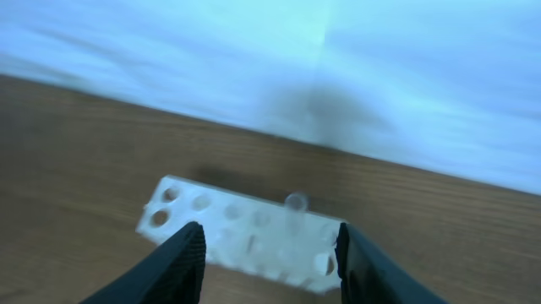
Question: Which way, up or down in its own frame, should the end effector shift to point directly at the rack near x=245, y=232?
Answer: For pointing at the rack near x=245, y=232, the required vertical shift in the gripper's frame is down.

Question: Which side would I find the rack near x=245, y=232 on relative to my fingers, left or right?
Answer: In the photo, the rack near x=245, y=232 is found to the left of the gripper.

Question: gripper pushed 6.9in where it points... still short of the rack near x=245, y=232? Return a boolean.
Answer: false

